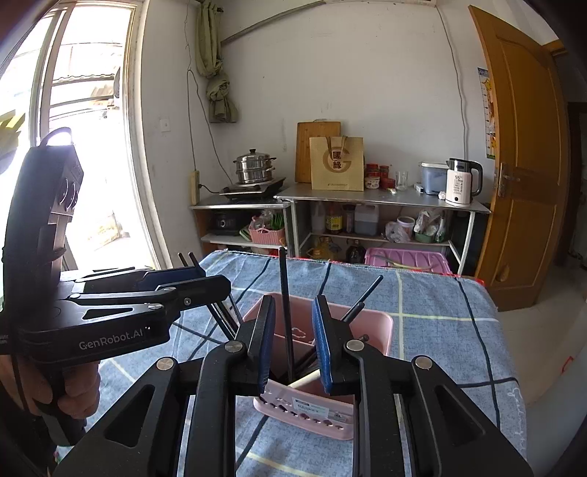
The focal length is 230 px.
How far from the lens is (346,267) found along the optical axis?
529 millimetres

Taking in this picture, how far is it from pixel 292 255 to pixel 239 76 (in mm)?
1460

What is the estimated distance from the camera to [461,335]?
29.7 centimetres

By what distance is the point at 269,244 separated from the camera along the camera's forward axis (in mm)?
1373

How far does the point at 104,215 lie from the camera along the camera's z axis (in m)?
2.851

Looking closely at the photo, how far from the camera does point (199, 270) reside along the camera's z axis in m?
0.181

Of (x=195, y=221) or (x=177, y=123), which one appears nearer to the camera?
(x=177, y=123)

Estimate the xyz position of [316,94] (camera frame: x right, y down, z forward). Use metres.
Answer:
(0.170, -1.057, 1.305)

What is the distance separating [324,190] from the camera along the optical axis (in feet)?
4.312

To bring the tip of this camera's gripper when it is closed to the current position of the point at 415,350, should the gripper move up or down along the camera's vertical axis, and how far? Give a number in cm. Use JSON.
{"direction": "down", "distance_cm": 13.1}

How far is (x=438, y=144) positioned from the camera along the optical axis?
1.153m

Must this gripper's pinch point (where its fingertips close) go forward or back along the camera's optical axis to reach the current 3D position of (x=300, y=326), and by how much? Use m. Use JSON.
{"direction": "forward", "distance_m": 0.132}

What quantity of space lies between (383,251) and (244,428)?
1354 millimetres

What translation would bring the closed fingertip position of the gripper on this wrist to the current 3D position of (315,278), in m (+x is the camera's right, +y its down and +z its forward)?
(0.053, 0.036, 0.384)

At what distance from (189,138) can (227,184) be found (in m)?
0.534

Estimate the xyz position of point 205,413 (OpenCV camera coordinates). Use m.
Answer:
(-0.024, 0.046, 0.046)

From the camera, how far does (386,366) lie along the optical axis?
0.065 m

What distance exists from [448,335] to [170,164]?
1554mm

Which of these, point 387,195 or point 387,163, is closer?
point 387,195

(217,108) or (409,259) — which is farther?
(217,108)

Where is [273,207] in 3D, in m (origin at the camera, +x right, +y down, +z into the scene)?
(-0.098, -0.214, 1.218)

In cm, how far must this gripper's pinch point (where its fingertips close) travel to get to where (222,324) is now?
12.0

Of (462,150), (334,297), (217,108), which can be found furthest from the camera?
(217,108)

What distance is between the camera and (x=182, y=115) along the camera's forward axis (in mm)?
1207

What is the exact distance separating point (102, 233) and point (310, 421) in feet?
13.892

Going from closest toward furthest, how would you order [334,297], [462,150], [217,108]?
[334,297] → [462,150] → [217,108]

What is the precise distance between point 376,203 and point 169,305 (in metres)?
1.104
